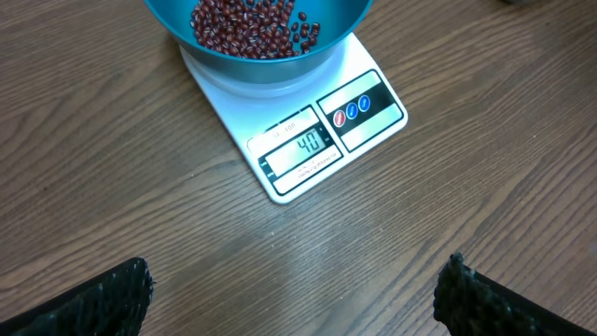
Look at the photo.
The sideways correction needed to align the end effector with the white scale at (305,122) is 0.5 cm to the right.
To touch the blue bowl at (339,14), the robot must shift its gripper 3.3 cm to the right, 7.7 cm up and 21.8 cm forward.
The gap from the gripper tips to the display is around 17.9 cm.
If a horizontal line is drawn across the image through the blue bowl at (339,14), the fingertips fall below it.
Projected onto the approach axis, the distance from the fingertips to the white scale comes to 18.8 cm.
